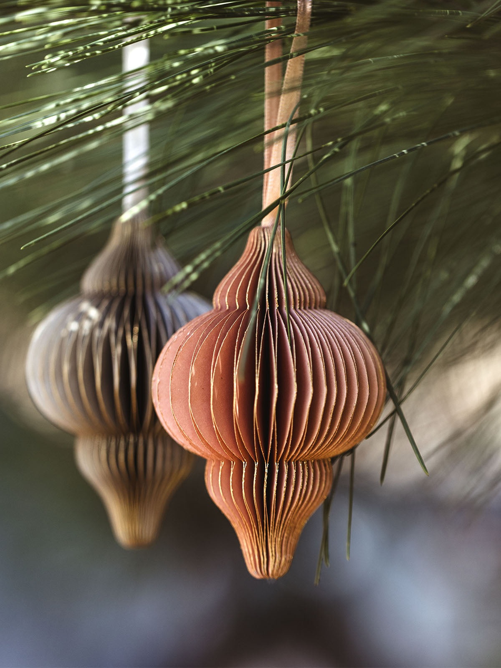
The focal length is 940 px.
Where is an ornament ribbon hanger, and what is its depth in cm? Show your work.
Location: (135, 134)
Edge pixels: (133, 212), (137, 42)
Size in the image = √((137 − 133)² + (212 − 42)²) = 170 px
Actual size ≈ 5.0 cm
Depth = focal length × actual size ÷ size in the image = 940 × 5.0 ÷ 170 = 27.6 cm
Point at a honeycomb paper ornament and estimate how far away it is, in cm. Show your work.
Location: (270, 398)
Edge pixels: (267, 577), (270, 230)
Size in the image = √((270 − 267)² + (577 − 230)²) = 347 px
Actual size ≈ 7.6 cm
Depth = focal length × actual size ÷ size in the image = 940 × 7.6 ÷ 347 = 20.6 cm
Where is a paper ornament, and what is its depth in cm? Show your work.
Location: (117, 377)
Edge pixels: (114, 225), (125, 546)
Size in the image = √((125 − 114)² + (546 − 225)²) = 321 px
Actual size ≈ 9.7 cm
Depth = focal length × actual size ÷ size in the image = 940 × 9.7 ÷ 321 = 28.4 cm
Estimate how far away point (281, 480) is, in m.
0.209
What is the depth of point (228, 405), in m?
0.202
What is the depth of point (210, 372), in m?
0.201
